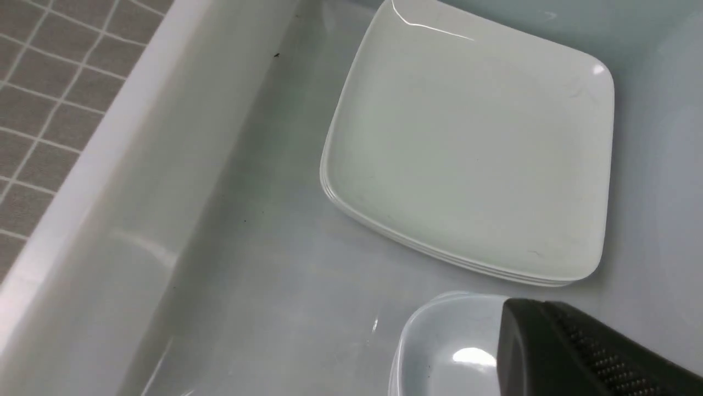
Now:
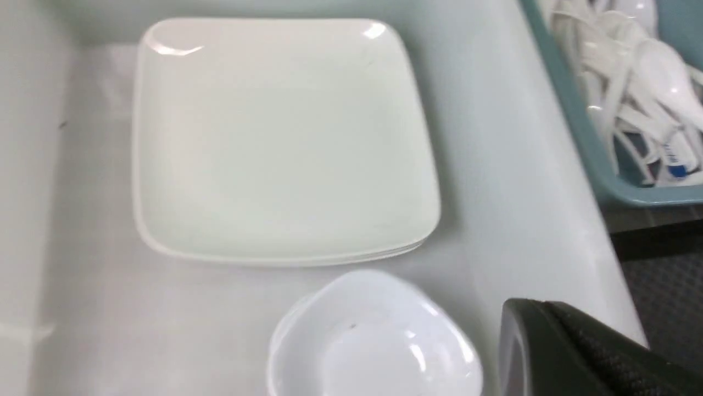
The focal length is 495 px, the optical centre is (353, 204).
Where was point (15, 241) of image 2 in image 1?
[214, 142]
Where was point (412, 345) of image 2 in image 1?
hidden
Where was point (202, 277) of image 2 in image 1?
[350, 235]
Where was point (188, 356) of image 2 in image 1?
[319, 301]
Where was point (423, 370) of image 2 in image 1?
out of view
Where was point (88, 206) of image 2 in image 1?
[270, 134]
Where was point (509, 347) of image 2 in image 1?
on the gripper
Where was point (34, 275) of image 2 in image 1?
[213, 178]
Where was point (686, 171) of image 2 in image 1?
out of view
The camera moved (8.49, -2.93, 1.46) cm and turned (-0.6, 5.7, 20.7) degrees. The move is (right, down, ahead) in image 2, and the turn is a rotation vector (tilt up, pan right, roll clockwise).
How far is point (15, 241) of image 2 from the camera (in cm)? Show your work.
Match in image 1: (214, 142)
Lens distortion: small
Without the rotation = (214, 142) rotated by (0.6, -5.7, -20.7) degrees = (145, 199)
Shift in x = 145 - 15 = 130 px
Pixels from centre = 145 - 353 = -208 px
Depth = (focal length · move right - pixels from centre · move ahead) / shift = (495 · 8.49 - (-208) · 1.46) / 130 = (4202.55 - (-303.68)) / 130 = 4506.23 / 130 = 34.7 cm
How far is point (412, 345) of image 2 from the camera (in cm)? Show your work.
Match in image 1: hidden, so can't triangulate
Depth ≈ 35.5 cm
